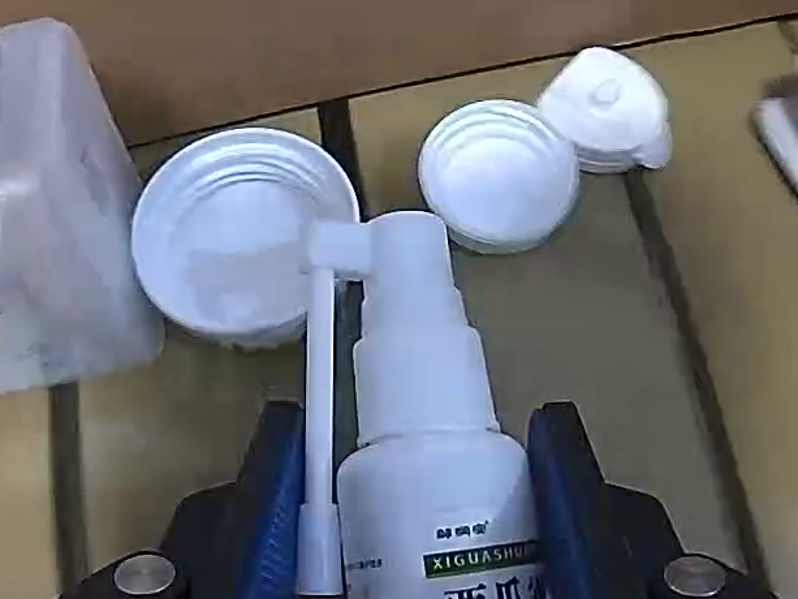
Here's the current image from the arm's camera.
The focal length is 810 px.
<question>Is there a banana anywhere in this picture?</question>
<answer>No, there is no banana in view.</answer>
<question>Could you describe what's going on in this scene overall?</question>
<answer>A gripper with dark, blue-lined jaws is around a white spray bottle that has a long thin nozzle and a green label strip. Several round white caps or lids lie beyond it on a yellowish-brown surface with dark stripes, and a pale, blocky container stands at the left.</answer>
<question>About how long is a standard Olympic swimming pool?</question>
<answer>An Olympic swimming pool is 50 metres long.</answer>
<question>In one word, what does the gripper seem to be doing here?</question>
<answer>Grasping</answer>
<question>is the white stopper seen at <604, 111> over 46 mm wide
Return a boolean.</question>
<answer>False</answer>
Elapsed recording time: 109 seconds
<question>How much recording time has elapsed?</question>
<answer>The elapsed recording time is 109 seconds.</answer>
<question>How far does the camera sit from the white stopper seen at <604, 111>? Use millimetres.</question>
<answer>158 mm</answer>
